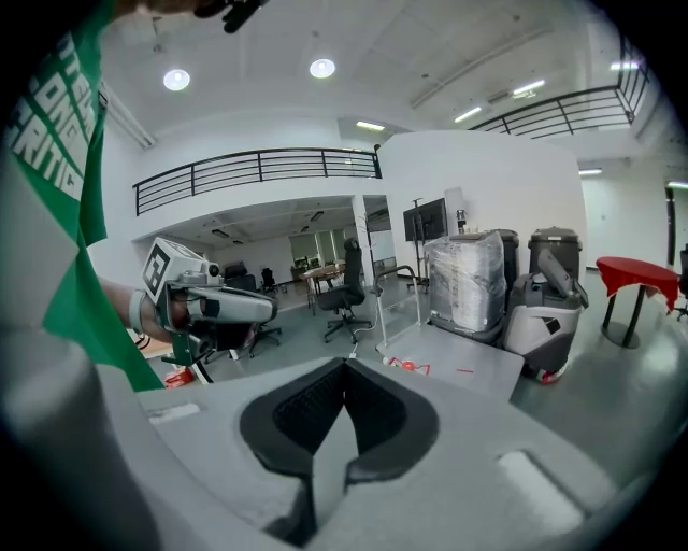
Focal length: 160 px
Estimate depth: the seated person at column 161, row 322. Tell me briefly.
I'd need a view that shows the seated person, and this one doesn't.
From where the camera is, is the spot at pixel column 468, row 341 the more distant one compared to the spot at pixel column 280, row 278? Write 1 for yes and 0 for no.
0
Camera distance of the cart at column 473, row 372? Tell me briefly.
The distance from the camera to the cart at column 473, row 372 is 0.86 m.
